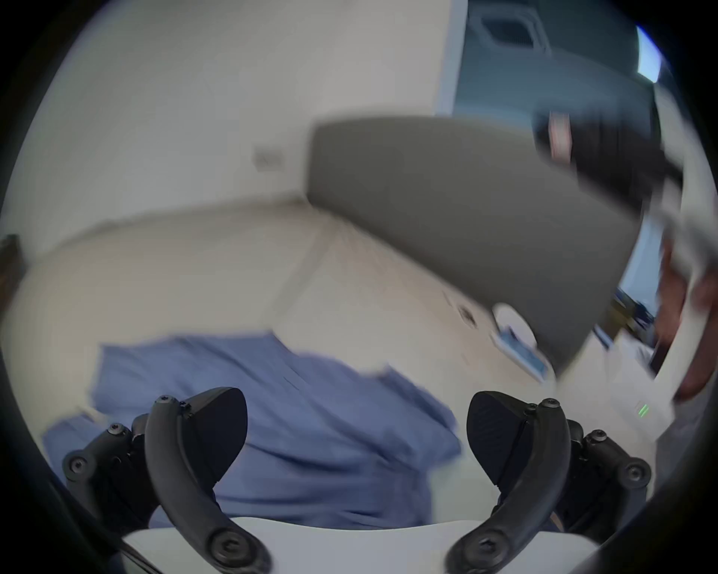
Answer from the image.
> Report the depth value at the spot at pixel (x=286, y=222). [cm] No need to be exact.
87 cm
> When you look at this picture and think about how far things are from the camera, which would you say is nearer, the shirt at (x=310, y=427) or the spot at pixel (x=307, y=136)?
the shirt at (x=310, y=427)
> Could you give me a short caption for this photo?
Robot gripper over crumpled blue cloth
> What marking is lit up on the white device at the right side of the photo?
Two small green lines
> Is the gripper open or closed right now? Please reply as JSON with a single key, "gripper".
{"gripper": "open"}
